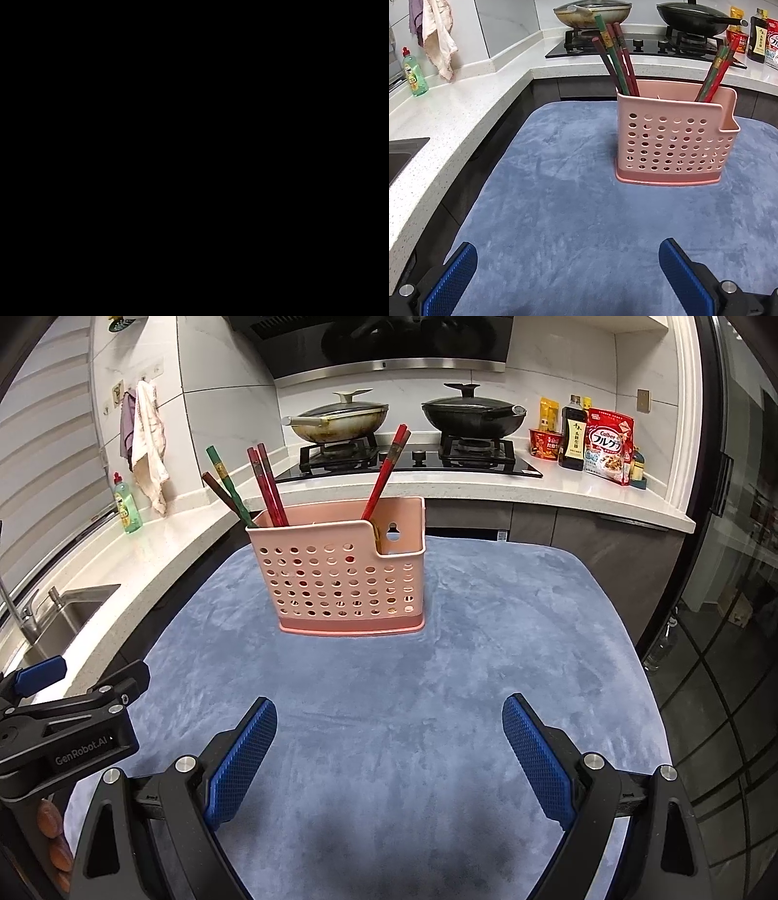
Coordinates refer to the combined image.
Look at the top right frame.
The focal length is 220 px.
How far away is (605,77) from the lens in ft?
2.197

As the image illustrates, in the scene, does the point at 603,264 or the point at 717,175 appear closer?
the point at 603,264

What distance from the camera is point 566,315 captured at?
0.658 feet

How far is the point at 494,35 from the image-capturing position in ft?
2.229

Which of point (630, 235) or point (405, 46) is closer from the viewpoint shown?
point (630, 235)

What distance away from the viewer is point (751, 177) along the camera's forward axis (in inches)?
12.90

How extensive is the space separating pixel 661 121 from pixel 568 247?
0.653 feet

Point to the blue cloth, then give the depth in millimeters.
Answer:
(583, 230), 286 millimeters

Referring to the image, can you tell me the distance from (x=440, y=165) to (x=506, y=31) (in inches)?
26.75

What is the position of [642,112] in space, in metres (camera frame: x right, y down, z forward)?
(0.073, -0.056, 0.266)

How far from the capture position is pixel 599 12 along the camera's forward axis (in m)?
0.687

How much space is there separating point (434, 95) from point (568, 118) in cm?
54.3

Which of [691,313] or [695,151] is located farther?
[695,151]

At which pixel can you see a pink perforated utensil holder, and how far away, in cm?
[675, 143], 28.7 cm

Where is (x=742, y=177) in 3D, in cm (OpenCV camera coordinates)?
(29.2, 2.9, 33.1)

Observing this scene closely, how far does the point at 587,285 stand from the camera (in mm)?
227

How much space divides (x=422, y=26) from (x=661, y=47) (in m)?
0.843

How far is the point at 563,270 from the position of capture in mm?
244

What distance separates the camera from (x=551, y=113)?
20.95 inches

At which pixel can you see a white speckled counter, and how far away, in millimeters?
(439, 129), 436 millimeters
